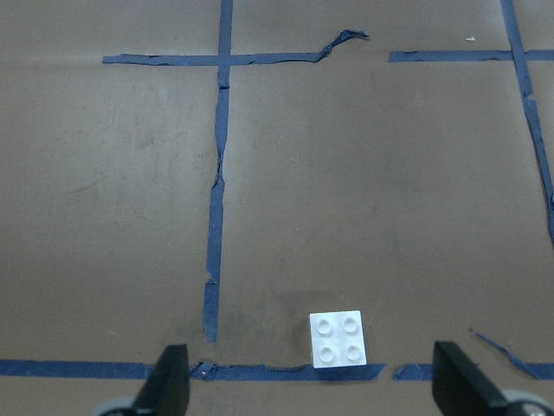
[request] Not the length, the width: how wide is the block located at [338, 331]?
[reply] 3.1 centimetres or so.
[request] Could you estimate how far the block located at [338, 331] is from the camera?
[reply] That's 24.5 centimetres.
